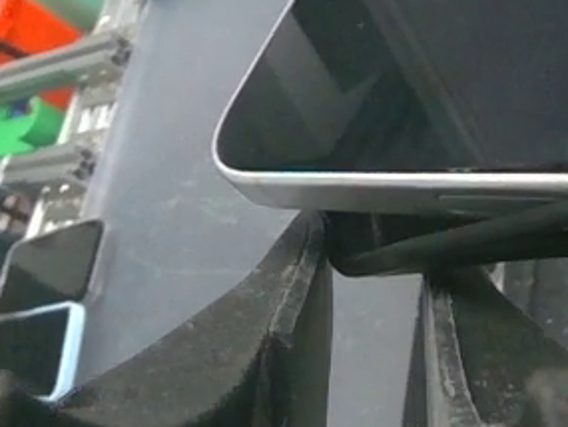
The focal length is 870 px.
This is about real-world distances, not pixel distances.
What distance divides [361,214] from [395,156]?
0.016m

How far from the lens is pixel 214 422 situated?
0.076 metres

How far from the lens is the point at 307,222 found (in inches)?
5.26

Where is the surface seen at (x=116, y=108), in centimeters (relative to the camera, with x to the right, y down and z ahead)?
(-15.4, -9.9, 83.6)

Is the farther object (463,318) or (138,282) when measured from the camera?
(138,282)

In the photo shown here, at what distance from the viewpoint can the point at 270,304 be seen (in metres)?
0.106

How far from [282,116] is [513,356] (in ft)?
0.190

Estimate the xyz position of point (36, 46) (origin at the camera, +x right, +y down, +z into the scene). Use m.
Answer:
(-0.627, -0.433, 2.311)

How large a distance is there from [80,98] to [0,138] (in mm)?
122

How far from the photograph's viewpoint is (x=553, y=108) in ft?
0.295

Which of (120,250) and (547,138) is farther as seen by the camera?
(120,250)

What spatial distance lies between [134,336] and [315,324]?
0.586 m

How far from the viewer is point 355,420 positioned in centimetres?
52.7

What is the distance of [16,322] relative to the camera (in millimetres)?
808

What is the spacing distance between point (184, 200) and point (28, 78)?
0.306 meters

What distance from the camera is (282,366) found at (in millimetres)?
106

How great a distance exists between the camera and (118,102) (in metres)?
0.839

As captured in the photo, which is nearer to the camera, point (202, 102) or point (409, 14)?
point (409, 14)

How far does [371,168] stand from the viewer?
0.111 m

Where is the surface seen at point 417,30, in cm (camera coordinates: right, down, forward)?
(1.9, -2.6, 11.9)

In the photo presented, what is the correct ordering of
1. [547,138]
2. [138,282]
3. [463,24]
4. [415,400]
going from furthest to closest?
[138,282]
[415,400]
[463,24]
[547,138]

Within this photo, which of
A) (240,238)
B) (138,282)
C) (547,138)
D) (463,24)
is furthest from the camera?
(138,282)
